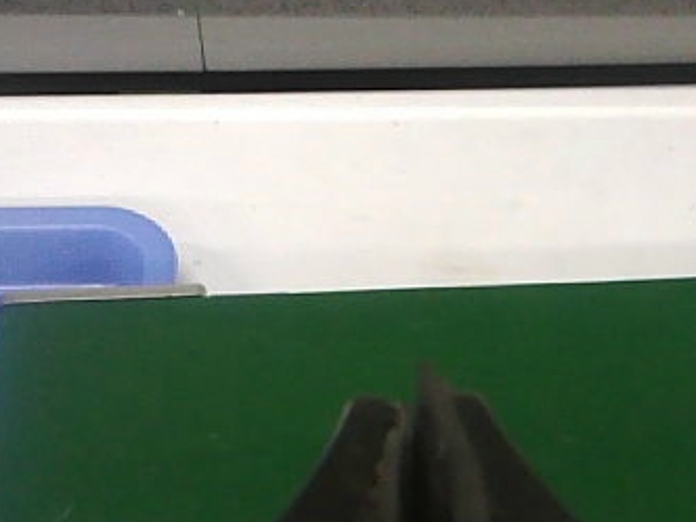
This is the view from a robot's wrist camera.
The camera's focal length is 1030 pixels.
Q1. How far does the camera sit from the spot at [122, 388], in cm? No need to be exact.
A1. That's 37 centimeters.

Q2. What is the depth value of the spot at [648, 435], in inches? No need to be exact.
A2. It's about 14 inches away.

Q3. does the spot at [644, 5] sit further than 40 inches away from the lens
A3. no

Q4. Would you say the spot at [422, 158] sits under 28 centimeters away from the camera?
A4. no

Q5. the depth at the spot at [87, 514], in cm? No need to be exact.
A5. Its depth is about 34 centimeters.

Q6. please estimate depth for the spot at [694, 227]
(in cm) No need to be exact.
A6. Around 51 centimeters.

